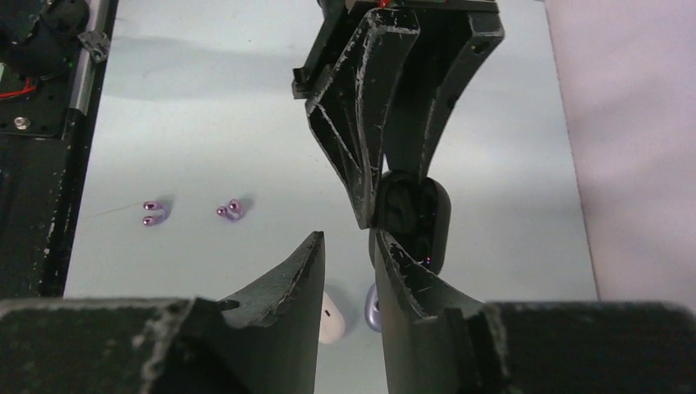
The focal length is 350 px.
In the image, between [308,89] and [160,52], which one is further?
[160,52]

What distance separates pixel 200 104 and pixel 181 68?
60 mm

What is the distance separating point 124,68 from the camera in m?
0.462

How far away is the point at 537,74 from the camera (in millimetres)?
616

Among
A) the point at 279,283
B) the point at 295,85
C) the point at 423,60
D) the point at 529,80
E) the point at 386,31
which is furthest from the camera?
the point at 529,80

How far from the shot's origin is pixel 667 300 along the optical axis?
0.437 meters

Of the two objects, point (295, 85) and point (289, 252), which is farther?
point (289, 252)

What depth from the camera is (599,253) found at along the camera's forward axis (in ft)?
1.765

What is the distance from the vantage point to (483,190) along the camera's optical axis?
531 mm

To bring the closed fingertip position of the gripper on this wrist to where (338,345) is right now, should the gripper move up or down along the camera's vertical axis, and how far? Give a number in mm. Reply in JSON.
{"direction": "down", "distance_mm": 164}

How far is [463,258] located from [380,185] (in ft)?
1.105

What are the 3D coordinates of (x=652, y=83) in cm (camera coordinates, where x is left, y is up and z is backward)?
(-41.0, 15.6, -47.5)

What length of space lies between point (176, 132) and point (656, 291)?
0.659 m

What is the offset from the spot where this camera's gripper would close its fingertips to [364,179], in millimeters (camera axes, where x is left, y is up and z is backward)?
(-8, 28, -51)

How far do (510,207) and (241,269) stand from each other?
39.6cm

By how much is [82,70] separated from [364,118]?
464 mm

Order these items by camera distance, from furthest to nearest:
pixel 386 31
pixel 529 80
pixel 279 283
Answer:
pixel 529 80 → pixel 386 31 → pixel 279 283

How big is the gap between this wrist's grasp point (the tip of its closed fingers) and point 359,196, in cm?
6.5

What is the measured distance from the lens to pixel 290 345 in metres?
0.068

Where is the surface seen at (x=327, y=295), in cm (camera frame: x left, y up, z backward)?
(2.9, -12.0, -43.5)

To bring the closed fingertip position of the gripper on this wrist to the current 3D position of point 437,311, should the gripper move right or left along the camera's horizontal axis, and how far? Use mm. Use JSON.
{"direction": "right", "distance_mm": 18}

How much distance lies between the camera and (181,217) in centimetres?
43.1

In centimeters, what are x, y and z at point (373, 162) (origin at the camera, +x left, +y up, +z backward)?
(-1.3, 1.9, -19.3)

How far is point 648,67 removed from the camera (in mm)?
480

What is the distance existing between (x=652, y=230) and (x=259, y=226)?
51.8 cm

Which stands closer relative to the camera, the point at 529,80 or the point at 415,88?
the point at 415,88

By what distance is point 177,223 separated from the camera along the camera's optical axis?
428mm
